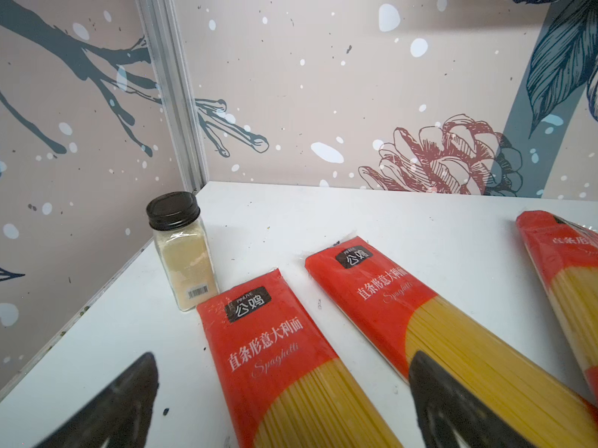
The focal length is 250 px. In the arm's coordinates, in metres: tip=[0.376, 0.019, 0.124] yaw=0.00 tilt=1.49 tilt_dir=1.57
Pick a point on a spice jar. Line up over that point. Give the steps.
Spice jar: at (174, 210)
Spot straight below the gripper: below the picture
Offset right in the picture ≈ -0.088 m
Offset up in the picture ≈ 0.133 m
Picture right, in the arm's axes = (cos(yaw), sin(yaw)) = (cos(0.00), sin(0.00)) = (1.000, 0.000)
Picture up, in the arm's axes = (-sin(yaw), cos(yaw)) = (0.000, 1.000)
Move = offset right * picture right + offset up * picture up = -0.088 * (1.000, 0.000) + 0.133 * (0.000, 1.000) = (-0.088, 0.133) m
Target = tip + move = (0.376, 0.019) + (-0.088, 0.133) = (0.288, 0.152) m
Distance to move = sqrt((-0.088)^2 + 0.133^2) = 0.159 m
Lined up already (within 0.02 m)? 0.159 >= 0.02, so no
